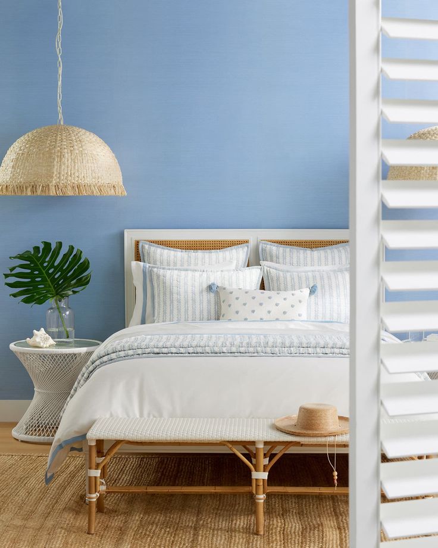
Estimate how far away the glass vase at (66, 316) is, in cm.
401.2
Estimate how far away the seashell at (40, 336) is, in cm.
375.6
